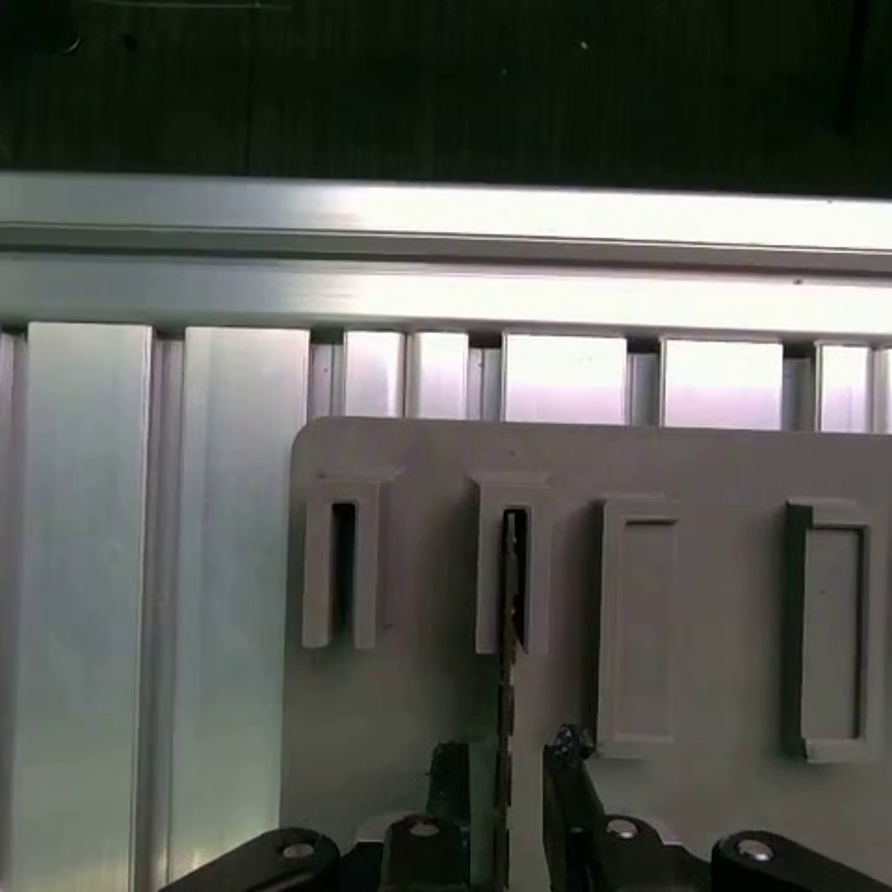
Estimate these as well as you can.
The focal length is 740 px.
the grey holder block @ (837, 567) end-to-end length: 0.059 meters
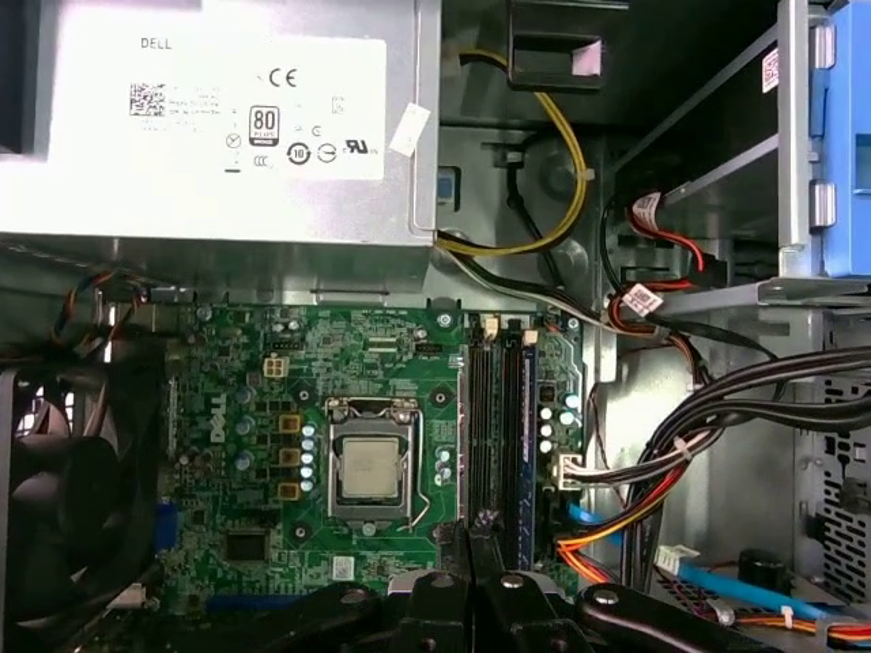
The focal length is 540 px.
the CPU socket end-to-end length: 0.066 meters
